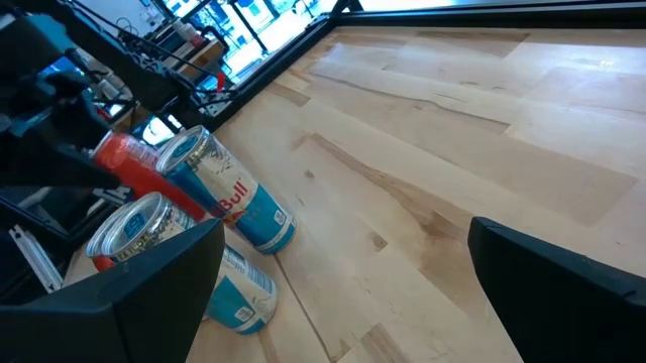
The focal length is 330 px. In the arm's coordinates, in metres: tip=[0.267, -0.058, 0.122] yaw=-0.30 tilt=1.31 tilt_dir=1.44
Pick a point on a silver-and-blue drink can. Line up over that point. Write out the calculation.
Silver-and-blue drink can: at (198, 165)
Going straight down, the gripper lands: below the image
Offset right in the image ≈ -0.125 m
Offset up in the image ≈ 0.134 m
Image right, in the arm's axes = (cos(yaw), sin(yaw)) = (cos(-0.30), sin(-0.30)) = (0.955, -0.296)
Image up, in the arm's axes = (-sin(yaw), cos(yaw)) = (0.296, 0.955)
Move = offset right × image right + offset up × image up = -0.125 × (0.955, -0.296) + 0.134 × (0.296, 0.955) = (-0.080, 0.165) m
Goal = tip + move = (0.267, -0.058) + (-0.080, 0.165) = (0.187, 0.107) m
Distance to move = √((-0.080)² + 0.165²) = 0.183 m
Lined up before moving (within 0.02 m)? 0.183 ≥ 0.02, so no
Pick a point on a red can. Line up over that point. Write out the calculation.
Red can: at (126, 156)
Going straight down, the gripper lands: below the image
Offset right in the image ≈ -0.205 m
Offset up in the image ≈ 0.174 m
Image right, in the arm's axes = (cos(yaw), sin(yaw)) = (cos(-0.30), sin(-0.30)) = (0.955, -0.296)
Image up, in the arm's axes = (-sin(yaw), cos(yaw)) = (0.296, 0.955)
Move = offset right × image right + offset up × image up = -0.205 × (0.955, -0.296) + 0.174 × (0.296, 0.955) = (-0.144, 0.227) m
Goal = tip + move = (0.267, -0.058) + (-0.144, 0.227) = (0.123, 0.169) m
Distance to move = √((-0.144)² + 0.227²) = 0.269 m
Lined up before moving (within 0.02 m)? 0.269 ≥ 0.02, so no
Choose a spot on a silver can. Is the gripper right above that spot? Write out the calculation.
Silver can: at (153, 221)
Going straight down, the gripper lands: below the image
Offset right in the image ≈ -0.134 m
Offset up in the image ≈ 0.074 m
Image right, in the arm's axes = (cos(yaw), sin(yaw)) = (cos(-0.30), sin(-0.30)) = (0.955, -0.296)
Image up, in the arm's axes = (-sin(yaw), cos(yaw)) = (0.296, 0.955)
Move = offset right × image right + offset up × image up = -0.134 × (0.955, -0.296) + 0.074 × (0.296, 0.955) = (-0.106, 0.110) m
Goal = tip + move = (0.267, -0.058) + (-0.106, 0.110) = (0.161, 0.052) m
Distance to move = √((-0.106)² + 0.110²) = 0.153 m
Lined up (within 0.02 m)? 0.153 ≥ 0.02, so no
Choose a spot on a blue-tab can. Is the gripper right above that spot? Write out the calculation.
Blue-tab can: at (243, 301)
Going straight down, the gripper lands: below the image
Offset right in the image ≈ -0.141 m
Offset up in the image ≈ 0.069 m
Image right, in the arm's axes = (cos(yaw), sin(yaw)) = (cos(-0.30), sin(-0.30)) = (0.955, -0.296)
Image up, in the arm's axes = (-sin(yaw), cos(yaw)) = (0.296, 0.955)
Move = offset right × image right + offset up × image up = -0.141 × (0.955, -0.296) + 0.069 × (0.296, 0.955) = (-0.114, 0.108) m
Goal = tip + move = (0.267, -0.058) + (-0.114, 0.108) = (0.153, 0.050) m
Distance to move = √((-0.114)² + 0.108²) = 0.157 m
Lined up (within 0.02 m)? 0.157 ≥ 0.02, so no
